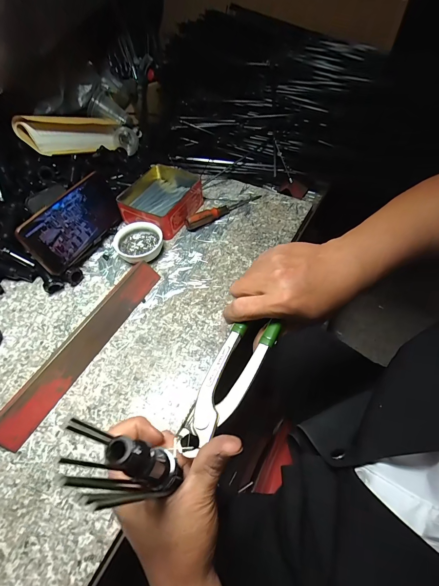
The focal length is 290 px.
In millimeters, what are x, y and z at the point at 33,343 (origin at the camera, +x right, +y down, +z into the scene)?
(-241, 66, 380)

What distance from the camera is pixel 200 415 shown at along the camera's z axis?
0.219 m

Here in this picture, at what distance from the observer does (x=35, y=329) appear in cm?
39.2

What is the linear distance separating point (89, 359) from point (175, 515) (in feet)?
0.742

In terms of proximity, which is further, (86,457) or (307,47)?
(307,47)

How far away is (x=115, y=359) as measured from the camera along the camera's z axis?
1.184 ft

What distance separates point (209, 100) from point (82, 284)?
1.522 ft

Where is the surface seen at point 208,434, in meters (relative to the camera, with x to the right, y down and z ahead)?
(-0.008, 0.101, 0.209)

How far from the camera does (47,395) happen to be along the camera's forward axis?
32.6 centimetres

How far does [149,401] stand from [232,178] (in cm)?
43.7

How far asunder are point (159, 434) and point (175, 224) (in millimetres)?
342

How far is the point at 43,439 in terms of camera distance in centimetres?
31.0

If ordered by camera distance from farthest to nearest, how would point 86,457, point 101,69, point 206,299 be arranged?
point 101,69
point 206,299
point 86,457

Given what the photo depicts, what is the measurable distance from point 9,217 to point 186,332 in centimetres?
30.3

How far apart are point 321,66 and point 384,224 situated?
0.427 m

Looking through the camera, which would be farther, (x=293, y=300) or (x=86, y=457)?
(x=86, y=457)

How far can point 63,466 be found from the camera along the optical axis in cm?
29.5

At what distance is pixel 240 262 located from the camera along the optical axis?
448 millimetres

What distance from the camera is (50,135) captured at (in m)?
0.520

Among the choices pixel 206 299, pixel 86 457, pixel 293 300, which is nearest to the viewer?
pixel 293 300

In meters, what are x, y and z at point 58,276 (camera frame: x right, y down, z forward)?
(-0.229, -0.023, 0.417)

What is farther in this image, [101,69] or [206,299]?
[101,69]

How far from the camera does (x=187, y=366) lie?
1.154 ft
